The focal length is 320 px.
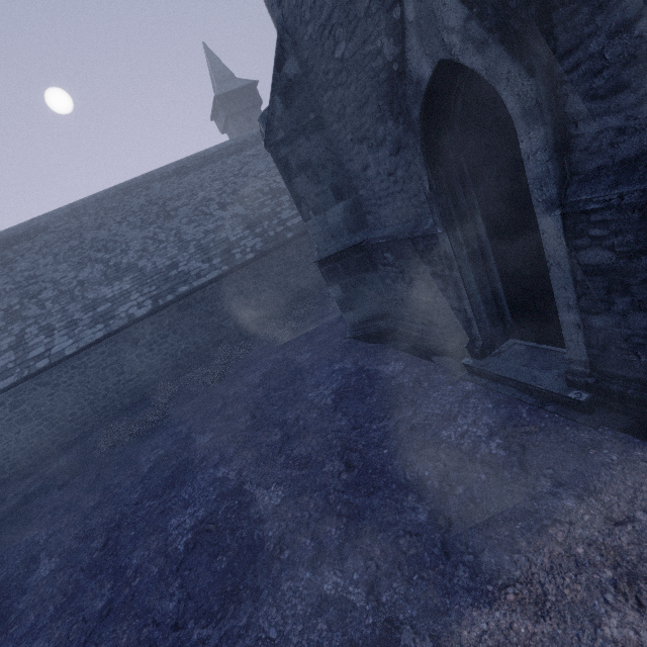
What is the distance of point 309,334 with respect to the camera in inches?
427

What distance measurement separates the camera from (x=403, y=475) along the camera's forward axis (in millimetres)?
4207

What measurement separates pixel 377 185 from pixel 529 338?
3.58 metres

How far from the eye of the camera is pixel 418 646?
2.67 meters

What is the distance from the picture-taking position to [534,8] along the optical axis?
2758 mm

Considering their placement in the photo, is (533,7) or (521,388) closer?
(533,7)

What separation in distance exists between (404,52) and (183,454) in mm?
8222

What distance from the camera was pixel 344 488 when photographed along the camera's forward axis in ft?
14.6

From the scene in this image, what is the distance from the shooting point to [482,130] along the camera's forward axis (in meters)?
3.98

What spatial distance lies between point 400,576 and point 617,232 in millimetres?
3797

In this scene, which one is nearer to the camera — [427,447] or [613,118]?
[613,118]

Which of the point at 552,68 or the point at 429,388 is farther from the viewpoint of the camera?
the point at 429,388

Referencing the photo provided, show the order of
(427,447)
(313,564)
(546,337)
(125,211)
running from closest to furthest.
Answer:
1. (313,564)
2. (427,447)
3. (546,337)
4. (125,211)

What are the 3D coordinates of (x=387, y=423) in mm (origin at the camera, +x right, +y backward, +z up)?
(1039, -5238, -1612)

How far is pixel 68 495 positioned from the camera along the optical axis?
816 centimetres

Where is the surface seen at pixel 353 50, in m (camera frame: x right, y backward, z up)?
(0.43, -4.63, 3.91)

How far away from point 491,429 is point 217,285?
11.9m

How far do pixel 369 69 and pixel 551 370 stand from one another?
16.0 ft

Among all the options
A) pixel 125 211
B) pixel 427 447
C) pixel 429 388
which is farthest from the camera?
pixel 125 211

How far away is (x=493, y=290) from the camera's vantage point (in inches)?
201

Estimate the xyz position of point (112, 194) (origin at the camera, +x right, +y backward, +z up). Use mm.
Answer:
(-11036, -16938, 6749)

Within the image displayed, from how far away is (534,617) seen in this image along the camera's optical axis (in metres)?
2.52

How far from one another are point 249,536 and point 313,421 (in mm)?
2221
